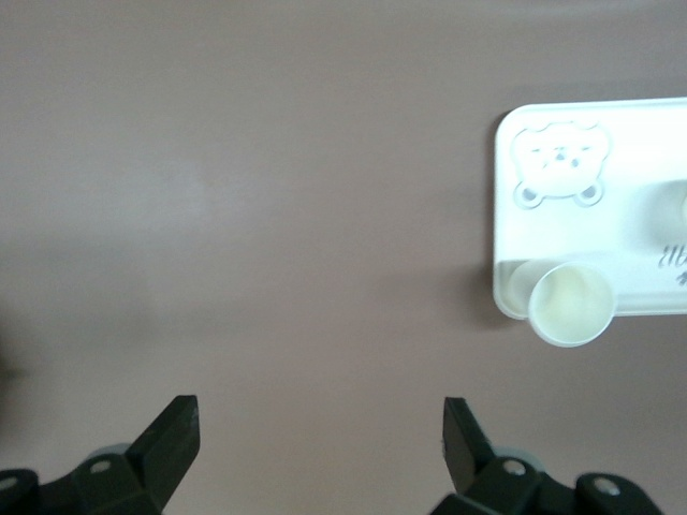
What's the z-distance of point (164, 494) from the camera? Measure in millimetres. Point (164, 494) sits about 123mm away.
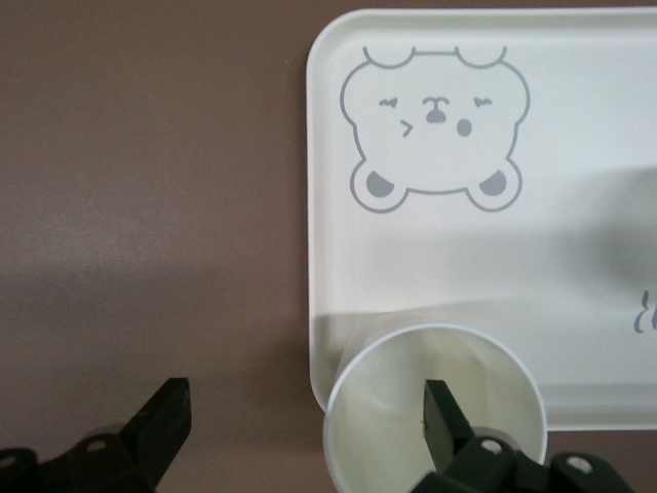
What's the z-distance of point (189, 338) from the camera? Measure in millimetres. Point (189, 338) sits about 219mm away.
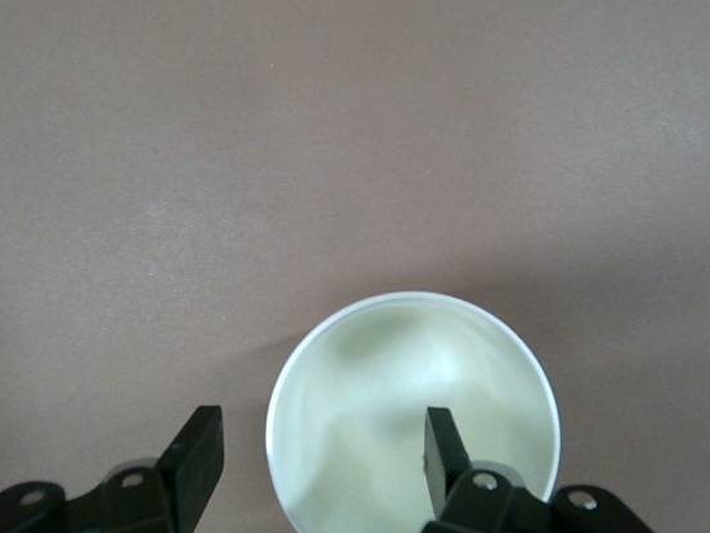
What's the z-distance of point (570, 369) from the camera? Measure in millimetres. Point (570, 369) sits about 214mm away.
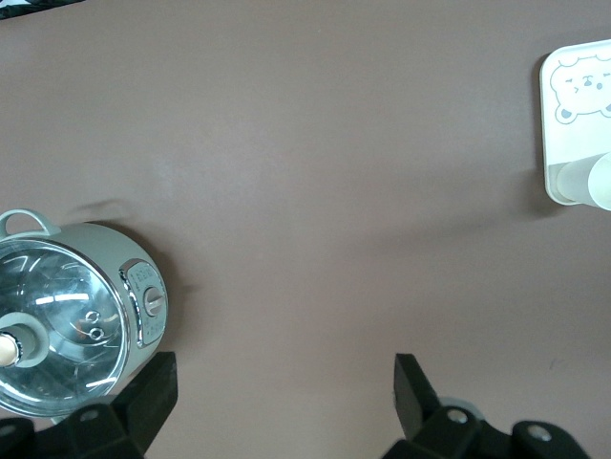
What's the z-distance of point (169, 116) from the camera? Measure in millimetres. Point (169, 116) sits about 557mm away.
